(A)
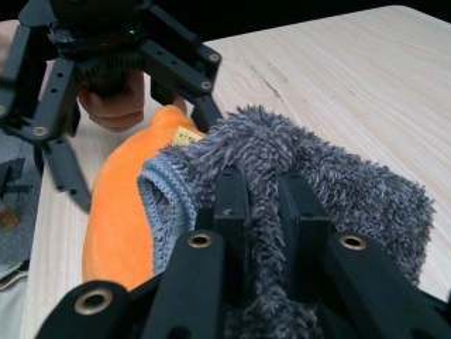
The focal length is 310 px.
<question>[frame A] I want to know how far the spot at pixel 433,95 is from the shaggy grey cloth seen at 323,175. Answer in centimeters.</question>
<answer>32.7 cm</answer>
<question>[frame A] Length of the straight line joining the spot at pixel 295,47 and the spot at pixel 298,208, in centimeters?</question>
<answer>44.0 cm</answer>
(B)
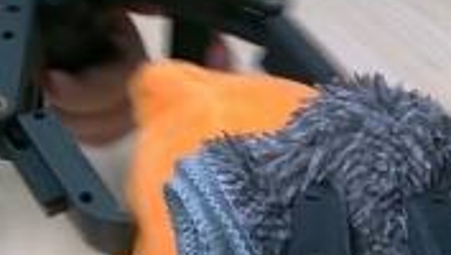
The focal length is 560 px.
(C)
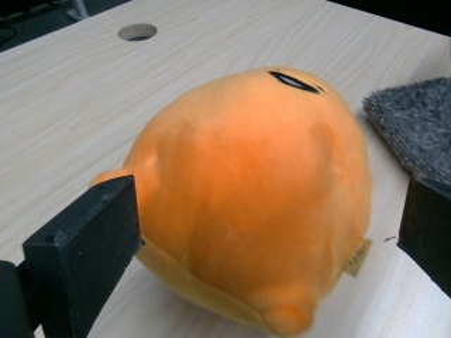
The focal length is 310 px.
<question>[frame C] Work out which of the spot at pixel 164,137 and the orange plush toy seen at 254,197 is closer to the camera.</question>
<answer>the orange plush toy seen at 254,197</answer>
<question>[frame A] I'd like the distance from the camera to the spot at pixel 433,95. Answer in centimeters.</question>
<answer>34.5 cm</answer>
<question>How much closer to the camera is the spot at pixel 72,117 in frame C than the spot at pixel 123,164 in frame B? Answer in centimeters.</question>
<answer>4.5 cm</answer>
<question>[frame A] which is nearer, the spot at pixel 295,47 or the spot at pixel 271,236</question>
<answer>the spot at pixel 271,236</answer>
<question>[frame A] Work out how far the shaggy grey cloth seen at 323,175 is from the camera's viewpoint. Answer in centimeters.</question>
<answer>10.5 cm</answer>
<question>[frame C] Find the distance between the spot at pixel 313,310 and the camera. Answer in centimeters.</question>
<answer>11.2 cm</answer>
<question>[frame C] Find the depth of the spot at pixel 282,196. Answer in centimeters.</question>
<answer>11.3 cm</answer>
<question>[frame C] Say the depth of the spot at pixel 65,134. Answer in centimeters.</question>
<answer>28.1 cm</answer>
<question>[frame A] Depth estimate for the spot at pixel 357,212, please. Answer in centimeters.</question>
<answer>10.1 cm</answer>
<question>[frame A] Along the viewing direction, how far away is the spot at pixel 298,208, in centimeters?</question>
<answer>7.6 cm</answer>
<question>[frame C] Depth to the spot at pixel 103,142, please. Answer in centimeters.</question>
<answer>27.3 cm</answer>
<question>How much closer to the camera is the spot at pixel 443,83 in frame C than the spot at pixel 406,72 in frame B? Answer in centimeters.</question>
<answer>11.1 cm</answer>
